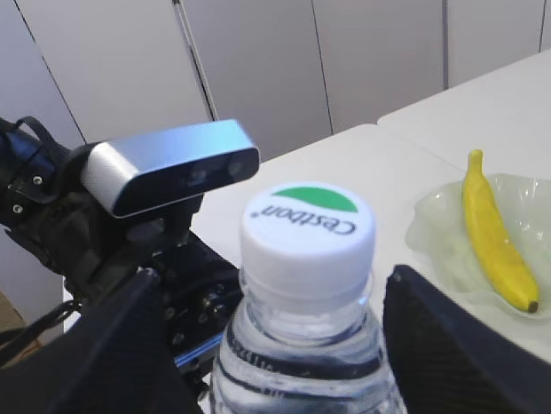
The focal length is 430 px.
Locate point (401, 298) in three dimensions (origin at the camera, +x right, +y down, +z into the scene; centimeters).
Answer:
(3.0, 2.2, 10.5)

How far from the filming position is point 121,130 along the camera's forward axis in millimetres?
1378

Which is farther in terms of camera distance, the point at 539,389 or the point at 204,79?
the point at 204,79

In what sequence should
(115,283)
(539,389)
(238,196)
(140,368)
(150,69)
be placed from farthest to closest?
(150,69)
(238,196)
(115,283)
(140,368)
(539,389)

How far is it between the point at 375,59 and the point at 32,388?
1636mm

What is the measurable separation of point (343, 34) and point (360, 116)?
32.5cm

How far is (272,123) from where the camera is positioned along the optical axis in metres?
1.57

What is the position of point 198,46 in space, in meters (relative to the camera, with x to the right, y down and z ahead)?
(-0.240, -0.498, 1.338)

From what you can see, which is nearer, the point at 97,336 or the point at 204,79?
the point at 97,336

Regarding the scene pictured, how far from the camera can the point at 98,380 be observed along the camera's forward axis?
0.08m

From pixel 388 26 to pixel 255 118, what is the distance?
0.55 m

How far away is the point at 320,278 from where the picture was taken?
106 mm

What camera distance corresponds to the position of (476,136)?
29.40 inches

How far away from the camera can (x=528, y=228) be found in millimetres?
539

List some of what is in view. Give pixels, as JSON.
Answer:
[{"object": "clear plate", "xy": [539, 214]}]

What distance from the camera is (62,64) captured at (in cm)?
124.4

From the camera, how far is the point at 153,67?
1316 mm

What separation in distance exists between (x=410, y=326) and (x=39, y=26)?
1.38m
